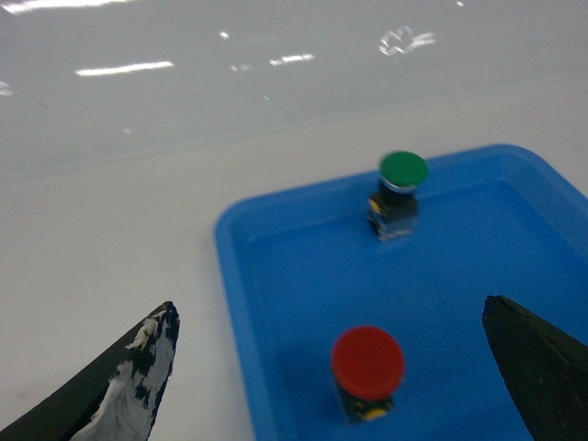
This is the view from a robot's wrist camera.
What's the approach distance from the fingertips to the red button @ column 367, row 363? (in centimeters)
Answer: 5.6 cm.
